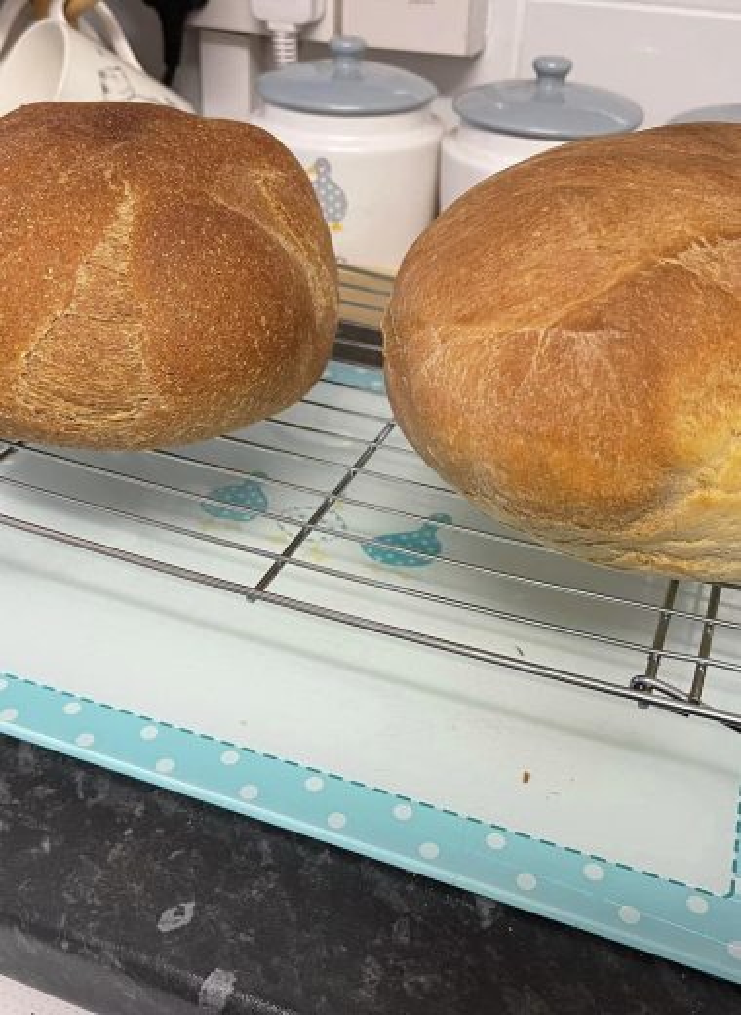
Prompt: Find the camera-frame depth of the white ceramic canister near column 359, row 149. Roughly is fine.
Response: Roughly 99 centimeters

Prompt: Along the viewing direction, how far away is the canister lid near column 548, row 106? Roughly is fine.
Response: Roughly 97 centimeters

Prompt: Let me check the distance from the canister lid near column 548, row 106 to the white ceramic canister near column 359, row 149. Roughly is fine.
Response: Roughly 12 centimeters

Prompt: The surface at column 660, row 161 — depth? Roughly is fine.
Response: Roughly 72 centimeters

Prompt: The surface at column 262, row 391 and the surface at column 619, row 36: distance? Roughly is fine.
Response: Roughly 43 centimeters

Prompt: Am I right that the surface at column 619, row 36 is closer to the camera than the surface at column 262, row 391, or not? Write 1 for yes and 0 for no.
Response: 0

